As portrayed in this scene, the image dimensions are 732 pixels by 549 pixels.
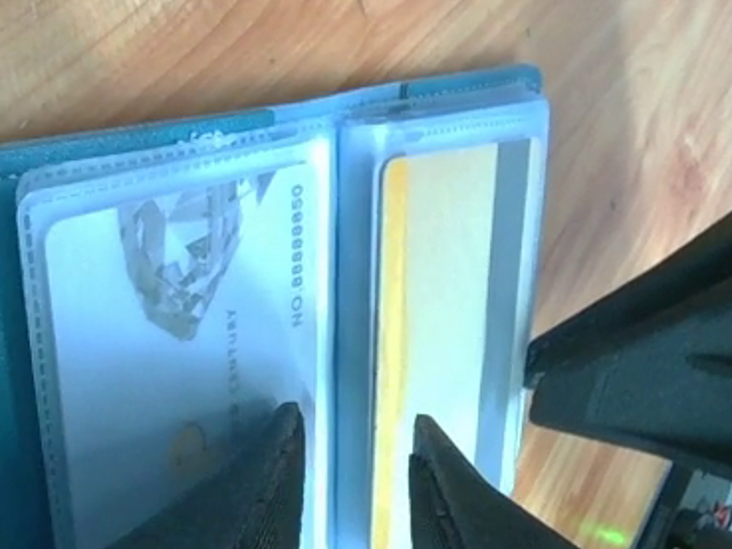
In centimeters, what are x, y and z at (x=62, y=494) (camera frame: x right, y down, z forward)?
(-4.1, 3.0, 11.5)

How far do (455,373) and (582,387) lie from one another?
0.03 m

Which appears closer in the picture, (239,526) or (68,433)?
(239,526)

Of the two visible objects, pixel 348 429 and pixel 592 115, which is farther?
pixel 592 115

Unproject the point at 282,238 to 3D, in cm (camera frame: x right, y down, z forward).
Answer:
(-1.4, -0.6, 14.0)

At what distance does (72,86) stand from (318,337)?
0.06 m

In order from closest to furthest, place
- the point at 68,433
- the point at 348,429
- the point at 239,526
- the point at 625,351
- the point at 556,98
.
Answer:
the point at 239,526 → the point at 68,433 → the point at 348,429 → the point at 625,351 → the point at 556,98

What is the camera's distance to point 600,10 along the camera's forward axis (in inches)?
10.02

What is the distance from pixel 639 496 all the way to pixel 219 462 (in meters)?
0.26

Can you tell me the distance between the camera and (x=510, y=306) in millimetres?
194

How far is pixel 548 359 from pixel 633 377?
0.069 ft

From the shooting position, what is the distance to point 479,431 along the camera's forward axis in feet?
0.65

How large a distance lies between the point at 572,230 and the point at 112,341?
0.575 ft

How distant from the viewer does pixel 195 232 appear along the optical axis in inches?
4.93

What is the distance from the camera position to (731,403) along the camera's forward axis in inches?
7.41

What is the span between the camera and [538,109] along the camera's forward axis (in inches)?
7.19

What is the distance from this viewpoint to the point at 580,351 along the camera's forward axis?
7.73 inches

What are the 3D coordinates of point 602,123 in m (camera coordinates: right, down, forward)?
(0.073, -0.046, 0.268)

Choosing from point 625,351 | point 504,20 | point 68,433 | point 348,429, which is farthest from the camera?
point 504,20

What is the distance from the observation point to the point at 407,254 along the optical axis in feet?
0.54

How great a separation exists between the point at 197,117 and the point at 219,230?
2.0 centimetres

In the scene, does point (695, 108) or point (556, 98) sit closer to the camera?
point (556, 98)

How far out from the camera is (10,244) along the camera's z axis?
4.12 inches
